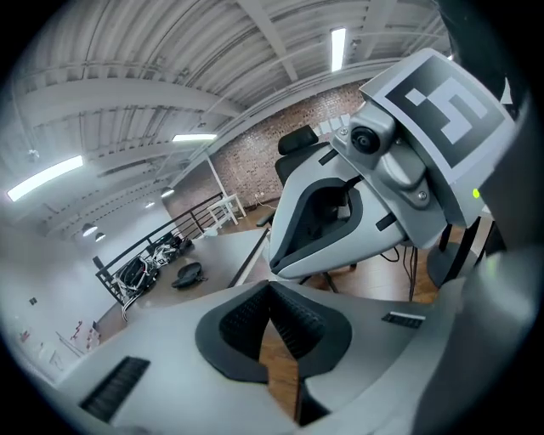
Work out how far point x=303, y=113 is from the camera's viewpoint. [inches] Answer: 100.3
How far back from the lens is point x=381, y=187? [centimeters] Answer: 8.7
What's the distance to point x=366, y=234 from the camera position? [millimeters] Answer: 91
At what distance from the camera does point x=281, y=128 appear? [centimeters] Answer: 288.3
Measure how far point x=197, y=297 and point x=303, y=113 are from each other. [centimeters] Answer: 361.1
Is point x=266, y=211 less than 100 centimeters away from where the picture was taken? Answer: Nope
